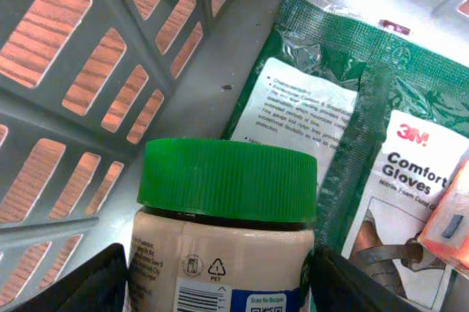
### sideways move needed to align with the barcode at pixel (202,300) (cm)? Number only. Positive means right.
-0.2

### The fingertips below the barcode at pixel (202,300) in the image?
no

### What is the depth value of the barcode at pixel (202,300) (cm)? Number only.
7.2

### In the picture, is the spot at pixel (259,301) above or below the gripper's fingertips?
below

